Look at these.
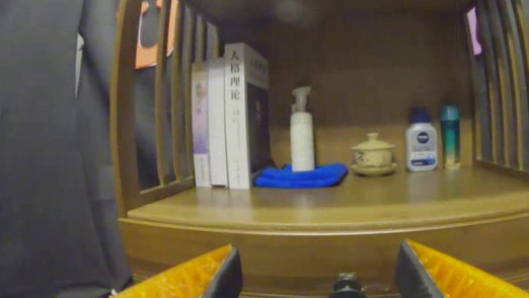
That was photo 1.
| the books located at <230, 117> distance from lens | 52.3 cm |
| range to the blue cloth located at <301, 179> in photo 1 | 51.4 cm |
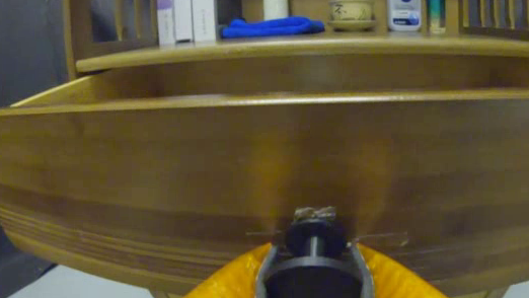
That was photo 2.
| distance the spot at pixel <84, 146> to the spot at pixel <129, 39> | 31.9 cm |
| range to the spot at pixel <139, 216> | 15.8 cm |
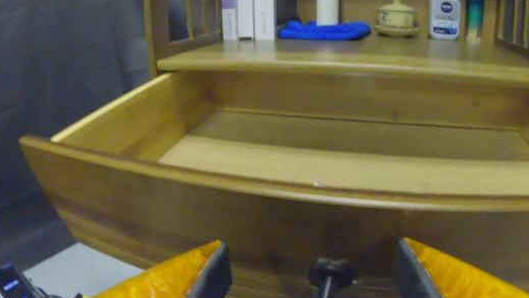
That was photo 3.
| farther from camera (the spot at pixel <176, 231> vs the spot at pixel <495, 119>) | The spot at pixel <495, 119> |
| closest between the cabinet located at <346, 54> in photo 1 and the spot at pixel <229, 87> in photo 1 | The spot at pixel <229, 87> in photo 1 |
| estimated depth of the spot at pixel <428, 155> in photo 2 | 12.3 cm |
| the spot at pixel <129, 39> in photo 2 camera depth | 40.1 cm |
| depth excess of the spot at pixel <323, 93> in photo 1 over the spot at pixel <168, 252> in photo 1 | 28.5 cm |
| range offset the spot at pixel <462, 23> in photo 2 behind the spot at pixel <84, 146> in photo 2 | 32.6 cm |
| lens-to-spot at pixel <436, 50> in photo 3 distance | 39.3 cm |
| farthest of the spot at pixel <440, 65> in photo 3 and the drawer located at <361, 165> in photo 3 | The drawer located at <361, 165> in photo 3 |
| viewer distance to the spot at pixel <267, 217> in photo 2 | 14.6 cm |
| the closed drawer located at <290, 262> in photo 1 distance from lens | 31.4 cm |
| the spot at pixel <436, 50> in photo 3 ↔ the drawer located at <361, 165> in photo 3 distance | 22.8 cm |
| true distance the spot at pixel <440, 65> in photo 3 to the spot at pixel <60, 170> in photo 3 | 37.1 cm |
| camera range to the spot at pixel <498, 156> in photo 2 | 11.7 cm |
